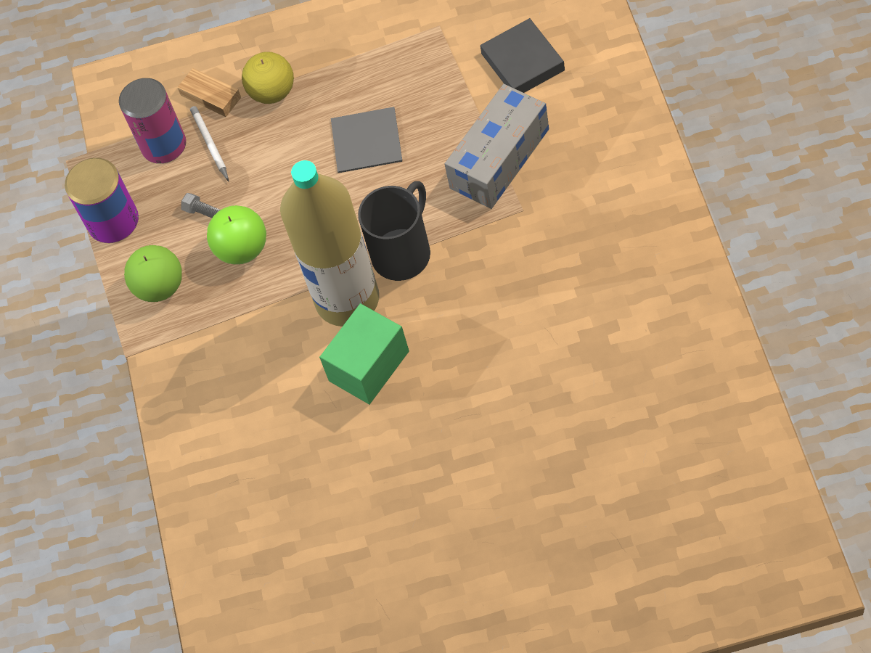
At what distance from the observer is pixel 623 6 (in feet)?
8.539

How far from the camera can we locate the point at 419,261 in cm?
241.4

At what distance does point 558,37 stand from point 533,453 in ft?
2.126

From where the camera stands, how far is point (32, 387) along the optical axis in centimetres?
338.3

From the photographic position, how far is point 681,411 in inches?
90.32

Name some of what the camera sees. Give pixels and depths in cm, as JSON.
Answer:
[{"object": "can", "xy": [152, 120], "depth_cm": 247.8}, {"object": "mug", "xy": [392, 220], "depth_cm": 244.6}]

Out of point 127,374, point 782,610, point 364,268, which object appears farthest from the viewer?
point 127,374

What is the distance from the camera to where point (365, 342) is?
2315 millimetres

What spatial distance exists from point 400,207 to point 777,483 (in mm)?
611

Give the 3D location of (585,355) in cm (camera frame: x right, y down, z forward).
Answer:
(19.3, 3.7, 234.8)

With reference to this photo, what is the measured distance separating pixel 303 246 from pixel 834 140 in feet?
4.978

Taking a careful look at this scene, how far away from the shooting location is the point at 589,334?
2362 millimetres

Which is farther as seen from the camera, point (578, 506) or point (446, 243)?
point (446, 243)

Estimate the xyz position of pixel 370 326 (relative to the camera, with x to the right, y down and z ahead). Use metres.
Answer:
(-0.083, 0.000, 2.325)

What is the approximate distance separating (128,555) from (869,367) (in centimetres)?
134.2

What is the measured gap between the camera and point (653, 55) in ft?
11.691

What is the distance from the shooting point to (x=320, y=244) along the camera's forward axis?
87.52 inches

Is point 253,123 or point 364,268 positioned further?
point 253,123
